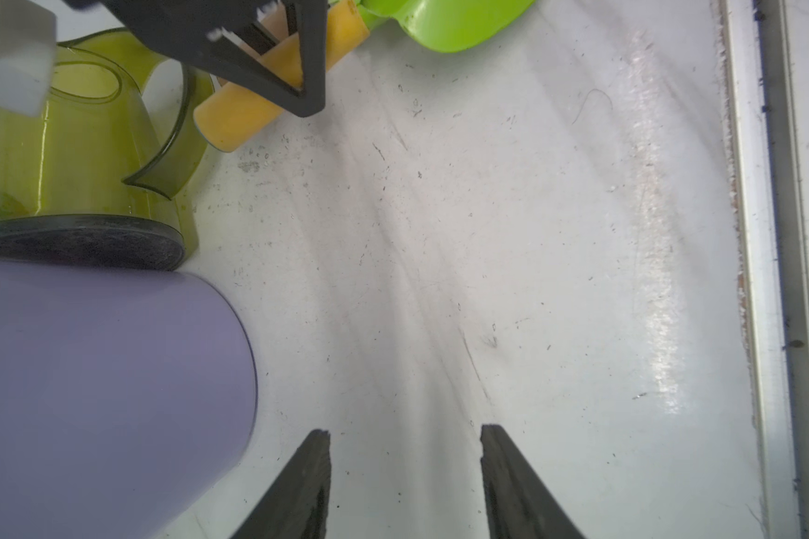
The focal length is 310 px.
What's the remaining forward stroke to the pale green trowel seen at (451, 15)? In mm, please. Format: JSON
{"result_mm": 127}
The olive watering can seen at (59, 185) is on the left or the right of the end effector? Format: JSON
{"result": "left"}
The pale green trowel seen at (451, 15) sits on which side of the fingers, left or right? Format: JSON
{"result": "right"}
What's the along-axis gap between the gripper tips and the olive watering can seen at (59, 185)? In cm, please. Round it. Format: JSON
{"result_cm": 11}
